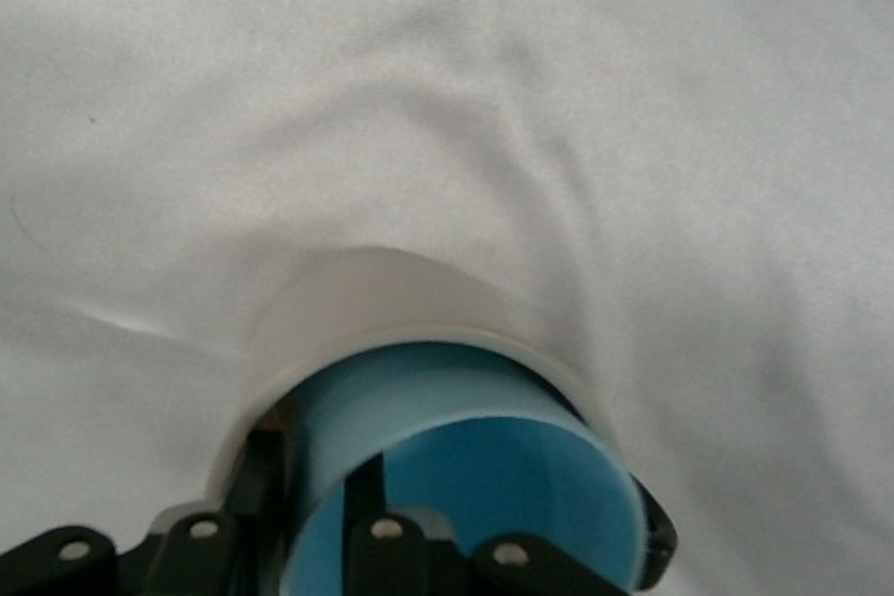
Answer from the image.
the cloth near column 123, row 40 distance (gripper tips) ... 5.5 inches
